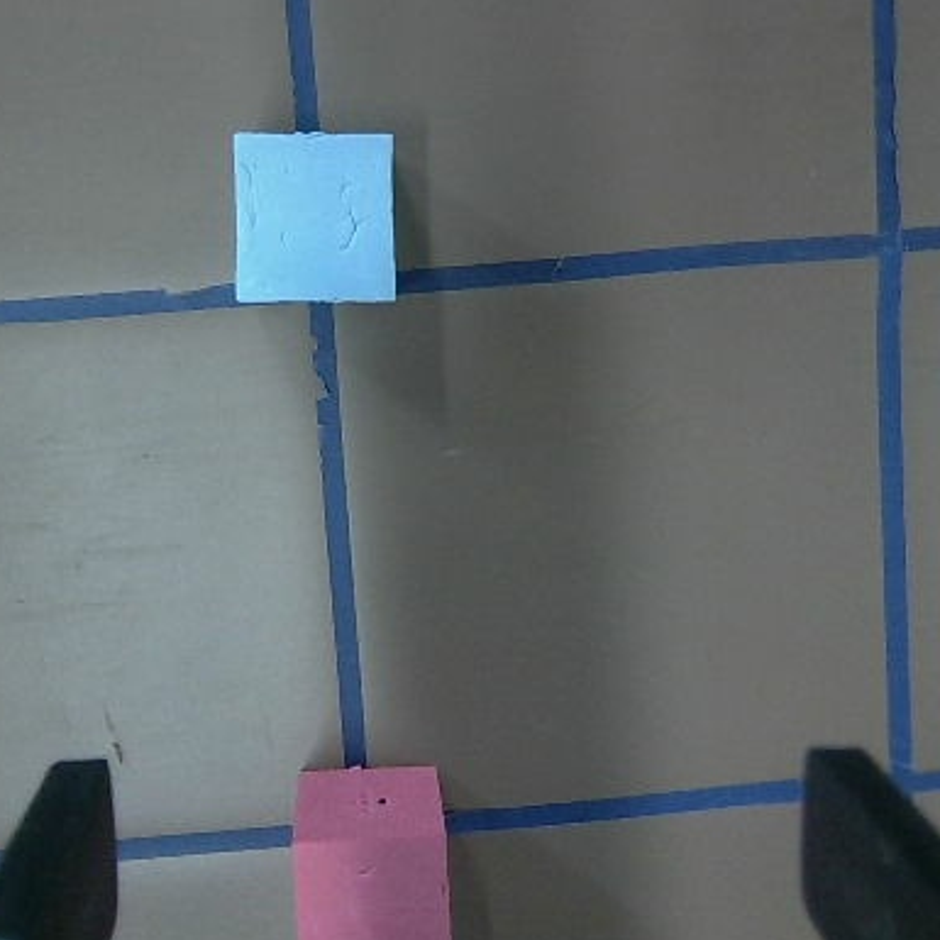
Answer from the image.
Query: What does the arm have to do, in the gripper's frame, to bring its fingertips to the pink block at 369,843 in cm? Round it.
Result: left by 1 cm, down by 15 cm, forward by 26 cm
